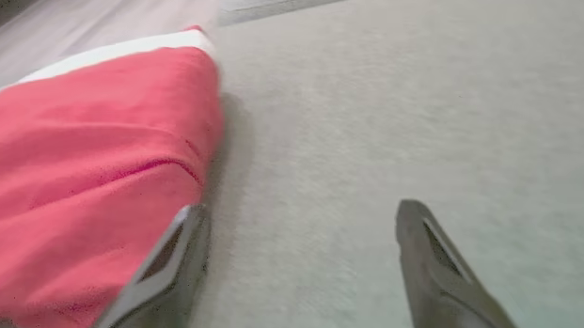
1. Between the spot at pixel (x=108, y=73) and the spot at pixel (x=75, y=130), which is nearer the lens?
The spot at pixel (x=75, y=130).
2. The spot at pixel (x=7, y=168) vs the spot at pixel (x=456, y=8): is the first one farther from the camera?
Nope.
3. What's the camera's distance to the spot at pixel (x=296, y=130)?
0.232 m.
